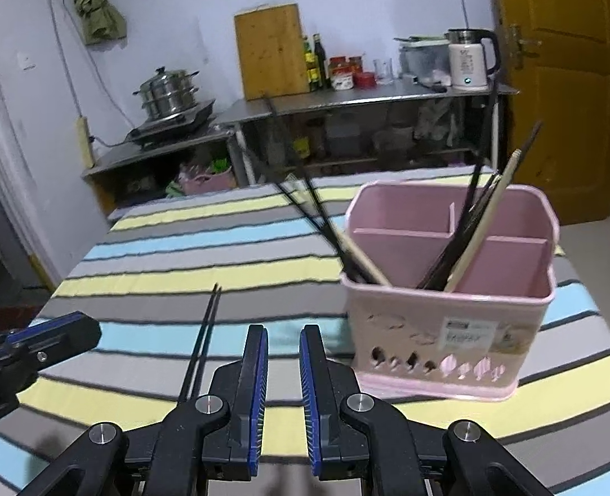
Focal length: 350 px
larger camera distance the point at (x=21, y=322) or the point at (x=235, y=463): the point at (x=21, y=322)
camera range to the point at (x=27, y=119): 96 cm
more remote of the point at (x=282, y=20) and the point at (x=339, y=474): the point at (x=282, y=20)
